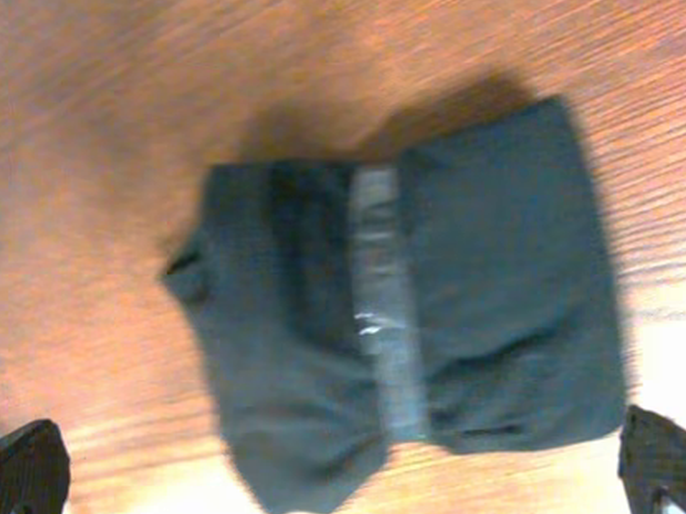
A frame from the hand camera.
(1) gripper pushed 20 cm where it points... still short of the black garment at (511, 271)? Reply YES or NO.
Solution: NO
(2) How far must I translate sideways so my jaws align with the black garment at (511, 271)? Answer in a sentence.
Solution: The side-to-side move that centers the gripper on the black garment at (511, 271) is 6.1 cm right.
